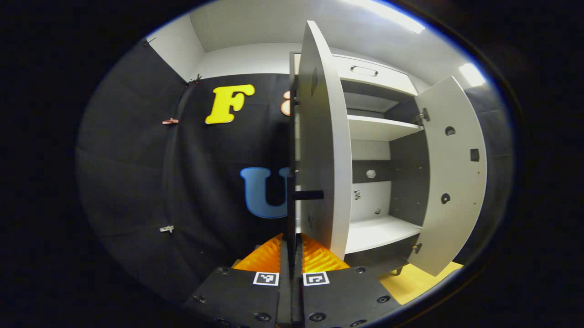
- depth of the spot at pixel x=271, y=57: 32.7 in
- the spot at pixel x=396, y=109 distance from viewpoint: 20.6 in
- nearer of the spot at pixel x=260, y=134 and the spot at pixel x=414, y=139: the spot at pixel x=414, y=139
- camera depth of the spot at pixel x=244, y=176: 28.5 in
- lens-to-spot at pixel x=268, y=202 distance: 28.4 in
